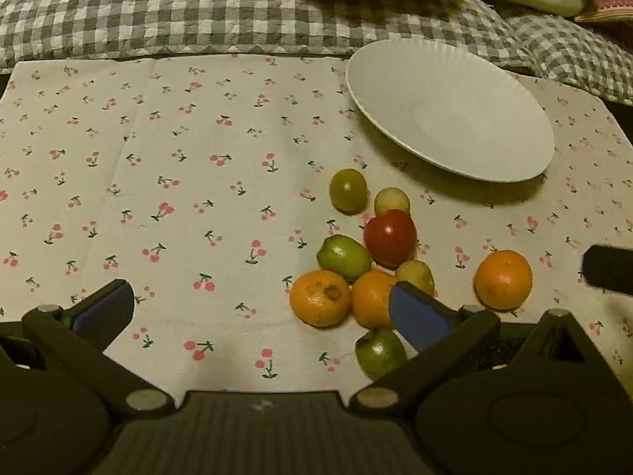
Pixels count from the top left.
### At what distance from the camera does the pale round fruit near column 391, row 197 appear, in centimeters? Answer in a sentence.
The pale round fruit near column 391, row 197 lies at roughly 27.4 cm from the camera.

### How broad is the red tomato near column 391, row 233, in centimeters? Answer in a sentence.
The real width of the red tomato near column 391, row 233 is roughly 3.5 cm.

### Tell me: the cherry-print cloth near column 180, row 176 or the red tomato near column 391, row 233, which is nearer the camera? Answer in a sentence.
Of the cherry-print cloth near column 180, row 176 and the red tomato near column 391, row 233, the lower depth value goes to the red tomato.

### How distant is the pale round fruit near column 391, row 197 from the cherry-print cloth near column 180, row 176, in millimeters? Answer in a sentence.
The distance of the cherry-print cloth near column 180, row 176 from the pale round fruit near column 391, row 197 is about 163 mm.

